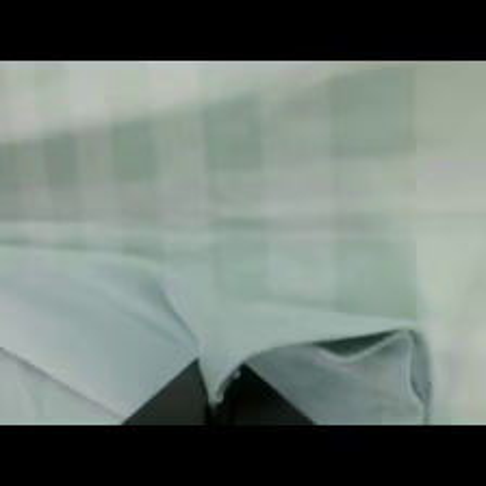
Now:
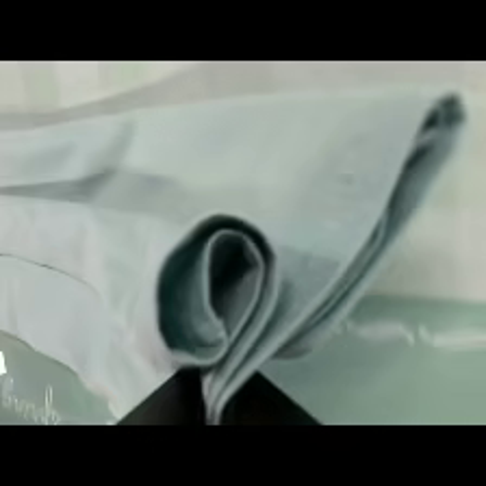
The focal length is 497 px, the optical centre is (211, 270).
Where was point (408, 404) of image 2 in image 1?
out of view
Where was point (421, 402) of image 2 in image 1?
out of view
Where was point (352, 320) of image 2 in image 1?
out of view
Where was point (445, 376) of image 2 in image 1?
out of view
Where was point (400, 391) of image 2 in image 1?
out of view
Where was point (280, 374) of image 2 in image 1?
out of view
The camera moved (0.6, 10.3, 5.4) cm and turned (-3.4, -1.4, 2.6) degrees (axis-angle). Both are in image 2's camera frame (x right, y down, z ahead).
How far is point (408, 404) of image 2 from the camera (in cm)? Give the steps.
Match in image 1: out of view, so can't triangulate
Depth by eye ≈ 24.2 cm
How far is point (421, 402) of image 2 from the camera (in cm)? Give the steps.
Match in image 1: out of view, so can't triangulate
Depth by eye ≈ 23.8 cm
